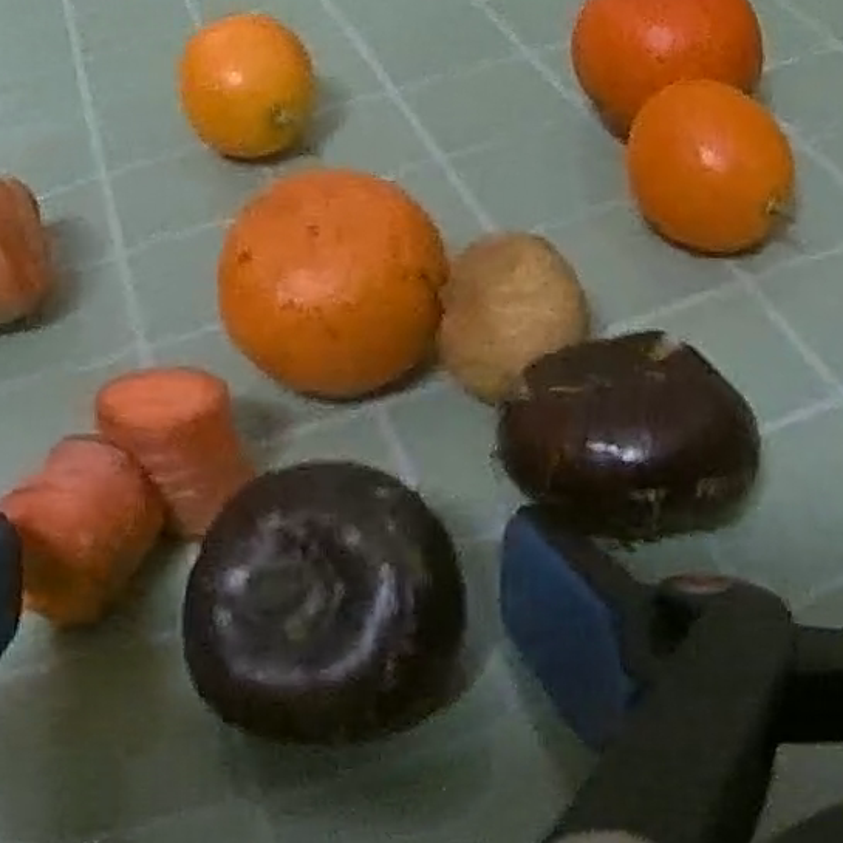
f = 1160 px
Operator: Sweeping your eyes across this photo in one direction, from which side, left or right, should you start so that the tan fruit @ [511, 308] is seen before the biggest? Answer in JSON.
Robot: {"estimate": "right"}
Operator: Suppose someone exchanges the positions of the biggest and the tan fruit @ [511, 308]; where would the biggest sit relative to the tan fruit @ [511, 308] in the photo, left or right? Answer in JSON.
Robot: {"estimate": "right"}
